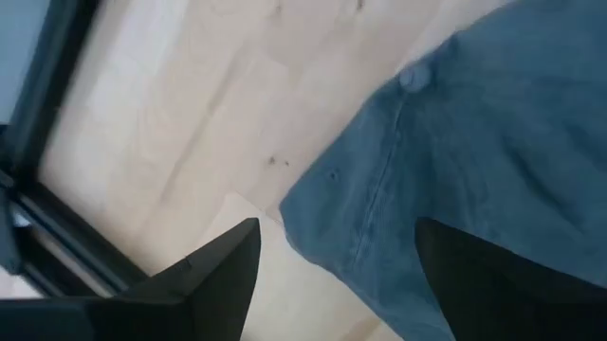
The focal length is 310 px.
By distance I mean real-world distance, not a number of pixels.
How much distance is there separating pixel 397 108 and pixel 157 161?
17.5 centimetres

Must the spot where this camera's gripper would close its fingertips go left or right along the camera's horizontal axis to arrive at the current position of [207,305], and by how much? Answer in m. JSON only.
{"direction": "left", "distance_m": 0.031}

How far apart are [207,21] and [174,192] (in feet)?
0.40

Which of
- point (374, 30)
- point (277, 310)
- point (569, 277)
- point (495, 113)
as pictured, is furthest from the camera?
point (277, 310)

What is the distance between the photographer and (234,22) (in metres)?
0.19

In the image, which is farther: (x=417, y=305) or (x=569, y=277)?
(x=417, y=305)

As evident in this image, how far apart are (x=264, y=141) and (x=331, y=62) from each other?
0.06 metres

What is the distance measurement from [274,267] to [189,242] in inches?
2.80

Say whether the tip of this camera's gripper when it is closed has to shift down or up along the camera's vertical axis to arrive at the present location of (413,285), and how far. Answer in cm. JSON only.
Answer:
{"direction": "down", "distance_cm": 3.2}

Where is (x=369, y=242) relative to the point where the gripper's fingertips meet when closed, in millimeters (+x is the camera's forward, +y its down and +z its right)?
(37, 14, 20)

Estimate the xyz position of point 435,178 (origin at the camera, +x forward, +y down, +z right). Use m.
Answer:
(0.146, 0.002, 0.062)

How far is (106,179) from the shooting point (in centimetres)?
24.5

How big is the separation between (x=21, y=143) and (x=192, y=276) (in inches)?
10.76

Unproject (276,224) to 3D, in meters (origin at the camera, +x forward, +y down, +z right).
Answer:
(0.209, 0.034, -0.020)

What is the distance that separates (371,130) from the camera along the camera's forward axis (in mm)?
150

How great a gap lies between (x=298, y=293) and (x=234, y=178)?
92 millimetres

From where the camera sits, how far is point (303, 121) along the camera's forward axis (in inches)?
7.47

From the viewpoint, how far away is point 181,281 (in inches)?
2.49

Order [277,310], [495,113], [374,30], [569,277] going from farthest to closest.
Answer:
[277,310], [374,30], [495,113], [569,277]

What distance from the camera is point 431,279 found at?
3.71 inches

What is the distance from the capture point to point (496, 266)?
0.218 ft

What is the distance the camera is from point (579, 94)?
0.12 m

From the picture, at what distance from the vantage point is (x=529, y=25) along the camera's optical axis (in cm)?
12.9

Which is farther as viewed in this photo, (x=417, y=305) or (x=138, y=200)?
(x=138, y=200)

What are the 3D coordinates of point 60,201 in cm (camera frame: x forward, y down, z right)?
(26.2, 2.4, -21.2)

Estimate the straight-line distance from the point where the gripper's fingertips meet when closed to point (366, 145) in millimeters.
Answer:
56

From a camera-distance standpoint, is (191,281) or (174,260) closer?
(191,281)
